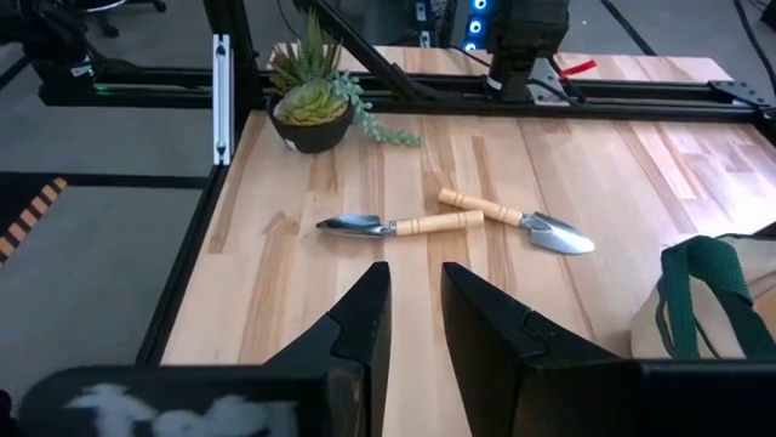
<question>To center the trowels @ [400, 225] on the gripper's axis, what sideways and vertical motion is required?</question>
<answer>Right 0.4 cm, down 9.8 cm</answer>
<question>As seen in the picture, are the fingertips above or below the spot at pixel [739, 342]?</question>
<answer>Above</answer>
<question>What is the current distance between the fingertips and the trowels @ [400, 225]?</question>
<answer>Approximately 30.3 cm</answer>
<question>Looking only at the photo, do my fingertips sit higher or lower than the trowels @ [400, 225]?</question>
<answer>Lower</answer>
